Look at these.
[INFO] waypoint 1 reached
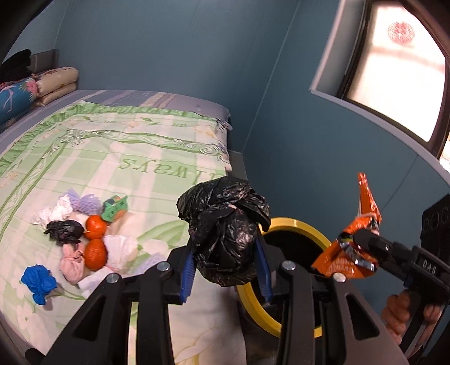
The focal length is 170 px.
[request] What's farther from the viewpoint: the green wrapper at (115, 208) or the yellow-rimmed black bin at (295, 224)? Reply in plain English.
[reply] My answer is the yellow-rimmed black bin.
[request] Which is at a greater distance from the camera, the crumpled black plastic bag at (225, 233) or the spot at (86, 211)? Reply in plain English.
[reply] My answer is the spot at (86, 211).
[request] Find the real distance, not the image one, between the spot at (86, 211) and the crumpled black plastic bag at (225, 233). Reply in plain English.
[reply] I get 14.6 inches.
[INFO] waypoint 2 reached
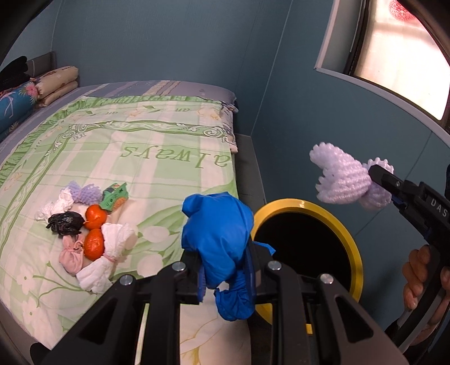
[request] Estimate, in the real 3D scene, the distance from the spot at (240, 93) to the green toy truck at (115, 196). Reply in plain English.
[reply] 60.5 inches or so.
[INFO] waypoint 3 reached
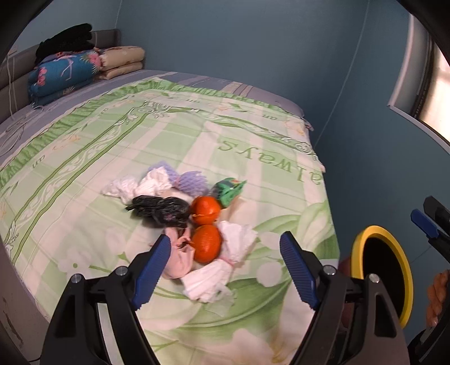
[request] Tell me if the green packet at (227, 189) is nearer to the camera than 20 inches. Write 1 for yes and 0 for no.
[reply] 1
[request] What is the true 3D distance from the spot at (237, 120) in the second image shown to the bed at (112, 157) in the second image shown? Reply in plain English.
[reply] They're about 56.9 inches apart.
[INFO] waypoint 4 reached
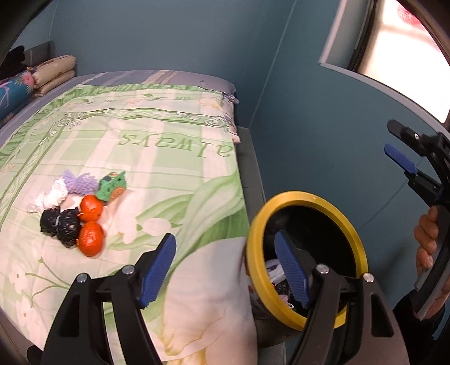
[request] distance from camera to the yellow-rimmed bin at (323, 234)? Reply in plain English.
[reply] Estimated at 13.7 inches.
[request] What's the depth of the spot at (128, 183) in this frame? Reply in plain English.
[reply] Around 13.3 inches.
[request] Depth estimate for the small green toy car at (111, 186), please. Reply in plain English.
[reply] I'd say 10.7 inches.
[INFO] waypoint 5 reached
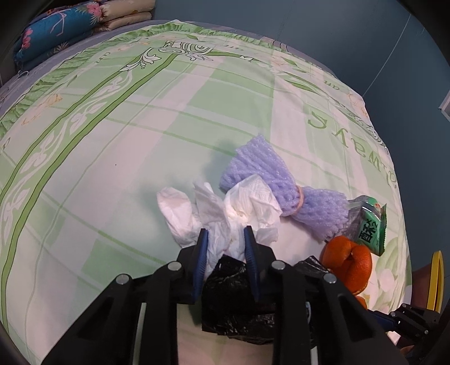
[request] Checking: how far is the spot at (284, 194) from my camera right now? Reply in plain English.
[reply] The camera is 5.7 inches from the spot at (284, 194).
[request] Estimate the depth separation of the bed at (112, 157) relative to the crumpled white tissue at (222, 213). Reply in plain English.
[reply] About 1.4 inches further away.
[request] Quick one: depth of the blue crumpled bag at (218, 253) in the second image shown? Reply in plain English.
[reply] 3.3 inches.
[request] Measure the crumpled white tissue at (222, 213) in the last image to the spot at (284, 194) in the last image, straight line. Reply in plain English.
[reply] Estimated: 2.4 inches.
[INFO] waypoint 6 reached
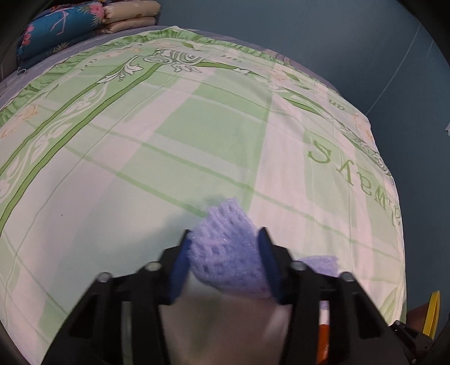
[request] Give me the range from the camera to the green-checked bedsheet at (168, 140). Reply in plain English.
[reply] Roughly 6.7 inches from the viewpoint.
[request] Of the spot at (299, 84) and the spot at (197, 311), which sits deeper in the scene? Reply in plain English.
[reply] The farther one is the spot at (299, 84).
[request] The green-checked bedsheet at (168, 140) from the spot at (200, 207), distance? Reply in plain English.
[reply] Just about 3.3 inches.
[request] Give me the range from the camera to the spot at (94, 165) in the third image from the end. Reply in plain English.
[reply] I'd say 13.6 inches.
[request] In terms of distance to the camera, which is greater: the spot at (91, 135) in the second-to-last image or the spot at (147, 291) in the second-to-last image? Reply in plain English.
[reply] The spot at (91, 135) in the second-to-last image, I'd say.
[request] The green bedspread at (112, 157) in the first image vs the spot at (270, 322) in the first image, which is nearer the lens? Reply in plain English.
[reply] It's the spot at (270, 322) in the first image.
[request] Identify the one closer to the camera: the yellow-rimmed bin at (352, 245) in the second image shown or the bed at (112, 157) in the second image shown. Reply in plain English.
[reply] The yellow-rimmed bin sits closer.
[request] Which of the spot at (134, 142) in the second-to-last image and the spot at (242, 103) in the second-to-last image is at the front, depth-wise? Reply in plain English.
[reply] It looks like the spot at (134, 142) in the second-to-last image is nearer.
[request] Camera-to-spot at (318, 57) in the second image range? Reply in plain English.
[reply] Estimated at 22.6 inches.
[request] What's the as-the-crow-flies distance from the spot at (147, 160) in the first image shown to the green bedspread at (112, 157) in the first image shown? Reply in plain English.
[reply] ~5.0 inches
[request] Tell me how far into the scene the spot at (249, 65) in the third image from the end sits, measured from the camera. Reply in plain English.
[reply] It's 49.2 inches away.
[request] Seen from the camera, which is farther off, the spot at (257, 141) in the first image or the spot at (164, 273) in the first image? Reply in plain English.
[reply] Farther: the spot at (257, 141) in the first image
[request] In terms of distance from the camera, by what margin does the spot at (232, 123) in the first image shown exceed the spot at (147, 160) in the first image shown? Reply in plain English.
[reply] Just about 44.9 inches.
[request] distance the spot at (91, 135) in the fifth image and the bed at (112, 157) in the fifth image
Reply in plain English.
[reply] Around 2.4 inches.
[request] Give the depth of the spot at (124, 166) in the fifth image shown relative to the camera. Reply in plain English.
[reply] Around 5.9 inches.
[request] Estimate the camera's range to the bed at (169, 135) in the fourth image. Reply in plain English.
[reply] That's 18.8 inches.
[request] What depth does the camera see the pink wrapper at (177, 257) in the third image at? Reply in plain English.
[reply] That's 8.0 inches.
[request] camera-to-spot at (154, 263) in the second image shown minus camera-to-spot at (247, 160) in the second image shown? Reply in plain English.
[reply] Just about -45.9 inches.
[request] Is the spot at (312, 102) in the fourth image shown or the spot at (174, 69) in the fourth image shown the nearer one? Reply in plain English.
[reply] The spot at (312, 102) in the fourth image shown is closer.
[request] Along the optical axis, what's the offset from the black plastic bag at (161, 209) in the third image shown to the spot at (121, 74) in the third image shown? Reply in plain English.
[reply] Around 37.2 inches deeper.
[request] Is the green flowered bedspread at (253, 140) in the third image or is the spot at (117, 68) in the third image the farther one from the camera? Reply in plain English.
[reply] the spot at (117, 68) in the third image
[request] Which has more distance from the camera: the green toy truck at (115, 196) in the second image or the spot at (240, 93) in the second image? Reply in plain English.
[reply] My answer is the spot at (240, 93) in the second image.
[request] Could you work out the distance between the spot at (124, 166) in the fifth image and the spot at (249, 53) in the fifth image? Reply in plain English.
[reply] Straight line: 20.5 inches.
